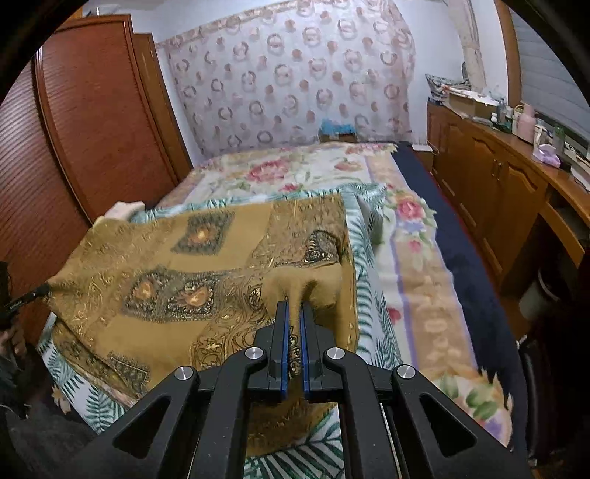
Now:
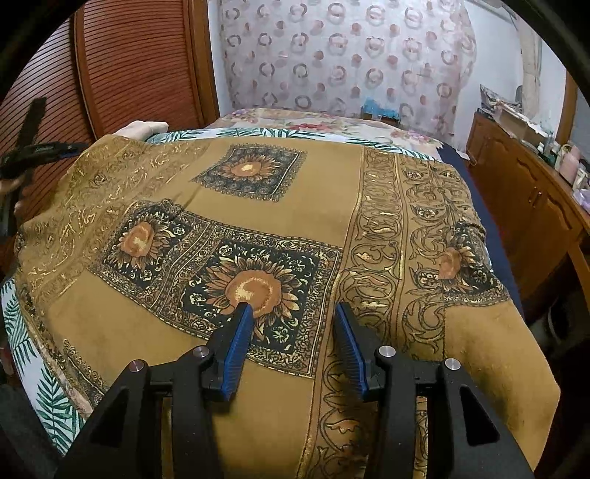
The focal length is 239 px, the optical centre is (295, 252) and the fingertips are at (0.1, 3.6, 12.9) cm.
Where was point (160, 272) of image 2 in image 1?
[157, 302]
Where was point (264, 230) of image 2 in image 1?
[207, 270]
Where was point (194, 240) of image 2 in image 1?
[173, 284]
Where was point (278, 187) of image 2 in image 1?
[217, 246]
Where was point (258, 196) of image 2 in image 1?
[206, 253]
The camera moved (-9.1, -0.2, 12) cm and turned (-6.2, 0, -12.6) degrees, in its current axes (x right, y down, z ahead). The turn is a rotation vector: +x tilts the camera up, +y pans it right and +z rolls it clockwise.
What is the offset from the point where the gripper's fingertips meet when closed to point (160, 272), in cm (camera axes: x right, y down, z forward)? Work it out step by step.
In image 1: (157, 302)
Lens distortion: too large to triangulate
Depth by eye ≈ 13.3 cm
Right of the camera ≈ -8.6 cm
Down from the camera ≈ 1.2 cm
From the fingertips = (right, down, depth) − fingertips = (-8.6, 1.2, 13.3) − (0.1, 3.6, 12.9) = (-8.7, -2.4, 0.4) cm
Between the fingers? no
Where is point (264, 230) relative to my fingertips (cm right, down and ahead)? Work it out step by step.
In image 1: (207, 270)
Lens distortion: too large to triangulate
Depth by eye ≈ 14.8 cm
Right of the camera = (x − centre x) × depth / focal length = (264 − 295) × 14.8 / 239 = -1.9 cm
Down from the camera = (y − centre y) × depth / focal length = (230 − 252) × 14.8 / 239 = -1.4 cm
From the fingertips = (right, down, depth) − fingertips = (-1.9, -1.4, 14.8) − (0.1, 3.6, 12.9) = (-2.0, -5.0, 1.9) cm
Between the fingers? no
